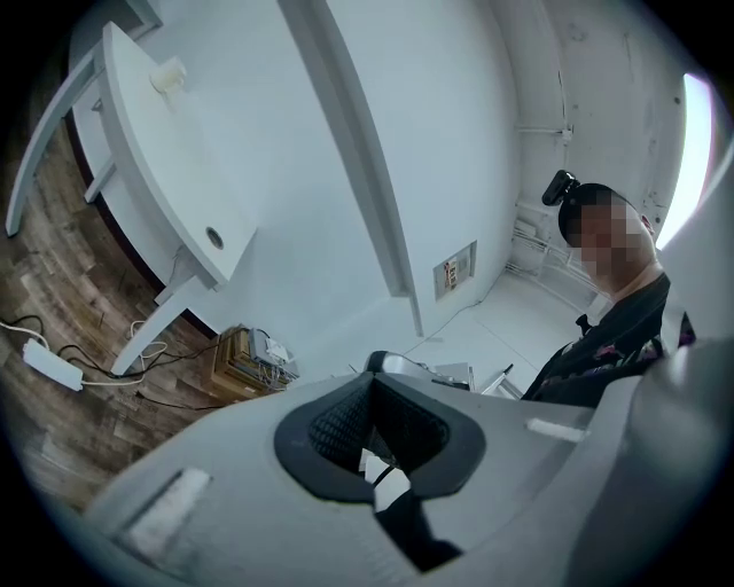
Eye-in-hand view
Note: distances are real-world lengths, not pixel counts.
Prompt: Tell me the distance between the point at 455,328 and the point at 224,400. Answer in a sentence.
Response: A straight line from the point at 455,328 to the point at 224,400 would be 2.08 meters long.

Prompt: Tell me which of the point at 224,400 and the point at 273,139 sits nearer to the lens. Answer in a sentence.
Response: Between the point at 273,139 and the point at 224,400, the nearer to the camera turns out to be the point at 273,139.

Prompt: How far does the camera sit from the point at 410,303? Answer in a sentence.
Response: The point at 410,303 appears at a camera distance of 1.50 meters.

Prompt: Camera-to-point at 325,330 range? Answer in a sentence.
Response: Seen from the camera, the point at 325,330 lies at a depth of 1.28 meters.

Prompt: Say the depth of the point at 483,385. Answer in a sentence.
Response: In camera coordinates, the point at 483,385 has a depth of 1.27 meters.

Prompt: Which of the point at 232,323 and the point at 455,328 is at the greater distance from the camera? Answer in a sentence.
Response: Measured from the camera, the farther of the point at 232,323 and the point at 455,328 is the point at 455,328.

Prompt: Quick check: how far is the point at 483,385 from the point at 410,303? Answer in a sentence.
Response: The direct distance between the point at 483,385 and the point at 410,303 works out to 1.02 meters.

Prompt: How distant is the point at 273,139 from the point at 325,330? Answer in a sentence.
Response: The distance from the point at 325,330 to the point at 273,139 is 1.22 meters.

